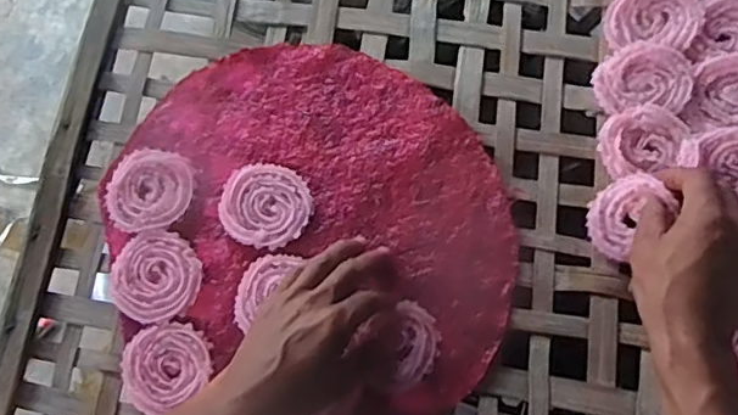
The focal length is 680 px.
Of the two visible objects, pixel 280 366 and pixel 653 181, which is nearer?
pixel 280 366

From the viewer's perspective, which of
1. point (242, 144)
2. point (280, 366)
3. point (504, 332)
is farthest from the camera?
point (242, 144)

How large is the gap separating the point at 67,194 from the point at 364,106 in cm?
27.1

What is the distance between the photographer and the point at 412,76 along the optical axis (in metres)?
0.601

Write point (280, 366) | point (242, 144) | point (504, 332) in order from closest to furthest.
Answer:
point (280, 366) < point (504, 332) < point (242, 144)

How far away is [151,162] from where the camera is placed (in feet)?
1.925

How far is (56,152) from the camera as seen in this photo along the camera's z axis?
1.940 ft

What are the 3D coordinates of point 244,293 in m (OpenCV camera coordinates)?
(-0.102, 0.071, 0.551)

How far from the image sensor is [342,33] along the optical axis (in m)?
0.618

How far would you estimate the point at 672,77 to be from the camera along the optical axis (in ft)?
1.879

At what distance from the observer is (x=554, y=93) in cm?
59.2

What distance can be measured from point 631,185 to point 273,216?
0.287 m

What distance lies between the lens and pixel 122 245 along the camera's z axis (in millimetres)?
569

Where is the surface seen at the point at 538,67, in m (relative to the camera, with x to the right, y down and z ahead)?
(0.146, -0.120, 0.600)

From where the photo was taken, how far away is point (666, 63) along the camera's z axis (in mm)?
574

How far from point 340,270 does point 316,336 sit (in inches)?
2.44

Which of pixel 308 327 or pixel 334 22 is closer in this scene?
pixel 308 327

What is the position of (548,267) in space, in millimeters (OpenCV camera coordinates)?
(144, 48, 550)

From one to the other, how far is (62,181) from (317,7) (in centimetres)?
27.4

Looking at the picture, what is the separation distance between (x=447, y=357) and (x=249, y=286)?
0.554 feet

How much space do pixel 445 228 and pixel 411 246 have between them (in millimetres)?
32

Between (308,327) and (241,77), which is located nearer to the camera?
(308,327)

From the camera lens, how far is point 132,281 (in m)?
0.557
